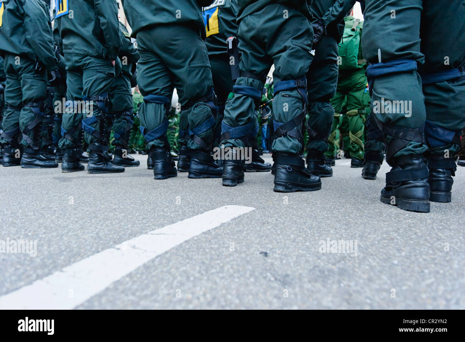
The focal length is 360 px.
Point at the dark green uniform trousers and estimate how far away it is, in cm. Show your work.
Pixel: (258, 61)
Edge pixels: (244, 146), (283, 5)
Size in the image = sqrt((283 - 244)^2 + (146 - 5)^2) = 146 px
True size ≈ 73.6 cm
Depth = focal length * true size / size in the image = 360 * 73.6 / 146 = 181.5 cm
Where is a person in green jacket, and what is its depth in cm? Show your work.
Pixel: (352, 88)
Edge pixels: (352, 10), (355, 167)
Size in the image = sqrt((355 - 352)^2 + (167 - 10)^2) = 157 px
True size ≈ 147.8 cm
Depth = focal length * true size / size in the image = 360 * 147.8 / 157 = 338.9 cm
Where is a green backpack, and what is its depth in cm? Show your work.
Pixel: (350, 47)
Edge pixels: (346, 69), (355, 19)
Size in the image = sqrt((355 - 346)^2 + (69 - 19)^2) = 51 px
True size ≈ 47.0 cm
Depth = focal length * true size / size in the image = 360 * 47.0 / 51 = 331.8 cm
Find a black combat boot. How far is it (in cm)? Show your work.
Pixel: (407, 184)
Edge pixels: (407, 155), (407, 210)
Size in the image = 210 - 155 = 55 px
True size ≈ 21.3 cm
Depth = focal length * true size / size in the image = 360 * 21.3 / 55 = 139.4 cm
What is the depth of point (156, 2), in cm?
212.4
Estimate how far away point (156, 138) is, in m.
2.271
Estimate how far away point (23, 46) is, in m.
3.102
